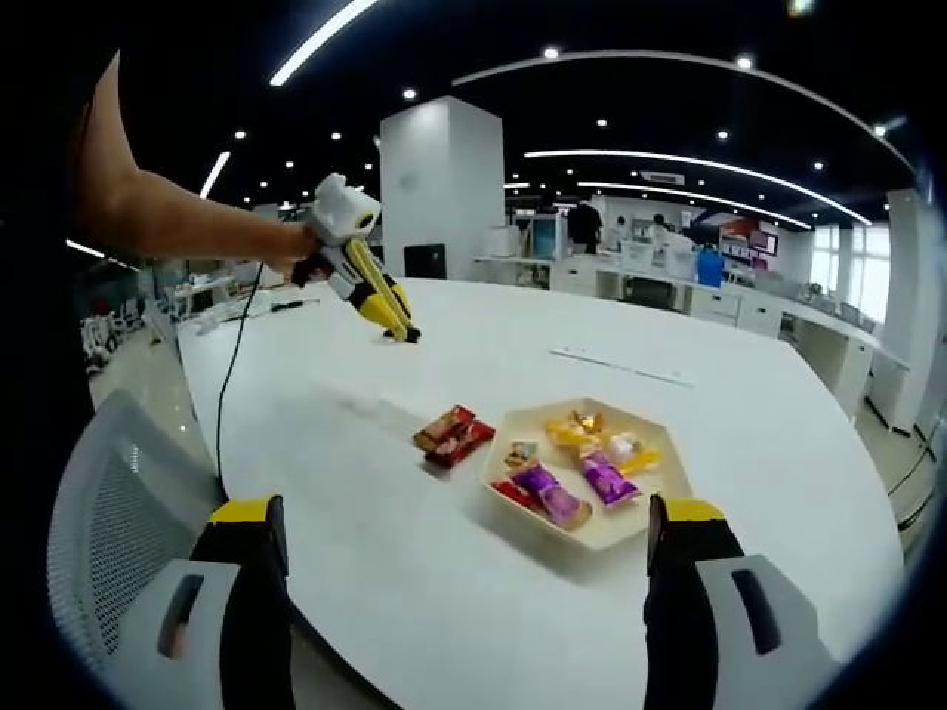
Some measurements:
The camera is 22.9 centimeters above the work surface.
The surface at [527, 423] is 1.9 centimeters above the work surface.
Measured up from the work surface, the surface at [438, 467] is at 0.0 centimeters.
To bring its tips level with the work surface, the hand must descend 12.7 centimeters.
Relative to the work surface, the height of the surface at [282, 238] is 24.9 centimeters.
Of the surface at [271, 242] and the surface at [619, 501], the surface at [271, 242] is higher.
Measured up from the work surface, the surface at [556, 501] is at 2.5 centimeters.
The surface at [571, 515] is 1.8 centimeters above the work surface.
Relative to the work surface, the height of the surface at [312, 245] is 23.2 centimeters.
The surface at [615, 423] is 1.9 centimeters above the work surface.
